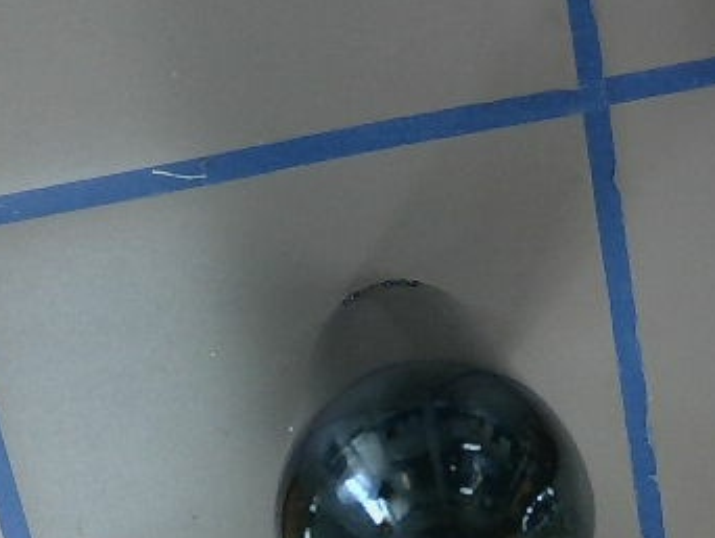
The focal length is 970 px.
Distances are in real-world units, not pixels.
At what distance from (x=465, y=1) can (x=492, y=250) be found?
0.089 m

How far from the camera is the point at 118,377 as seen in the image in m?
0.364

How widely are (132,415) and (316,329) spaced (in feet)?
0.250

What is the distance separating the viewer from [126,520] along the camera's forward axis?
372 mm

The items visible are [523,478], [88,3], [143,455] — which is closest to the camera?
[523,478]

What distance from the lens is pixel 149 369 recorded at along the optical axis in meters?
0.364

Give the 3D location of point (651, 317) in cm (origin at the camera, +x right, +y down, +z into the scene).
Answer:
(11.2, 1.8, 36.3)

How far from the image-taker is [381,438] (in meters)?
0.206

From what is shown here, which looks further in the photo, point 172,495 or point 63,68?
point 172,495

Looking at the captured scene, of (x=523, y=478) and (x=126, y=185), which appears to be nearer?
(x=523, y=478)

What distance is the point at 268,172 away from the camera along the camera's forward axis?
0.354 meters

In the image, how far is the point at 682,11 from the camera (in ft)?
1.139

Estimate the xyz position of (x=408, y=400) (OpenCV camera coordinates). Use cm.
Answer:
(1.1, 2.9, 21.0)

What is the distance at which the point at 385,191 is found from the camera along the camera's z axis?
1.165 feet

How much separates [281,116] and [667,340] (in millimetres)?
167

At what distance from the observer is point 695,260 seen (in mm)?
360

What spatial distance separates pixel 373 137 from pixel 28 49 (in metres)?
0.122

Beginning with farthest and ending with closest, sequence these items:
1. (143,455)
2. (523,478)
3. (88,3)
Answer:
(143,455)
(88,3)
(523,478)

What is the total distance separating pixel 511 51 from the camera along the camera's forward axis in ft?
1.144

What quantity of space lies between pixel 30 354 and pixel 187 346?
0.187 feet

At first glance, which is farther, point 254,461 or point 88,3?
point 254,461

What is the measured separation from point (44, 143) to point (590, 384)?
218 millimetres

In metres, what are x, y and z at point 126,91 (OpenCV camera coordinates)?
(-0.080, -0.062, 0.350)
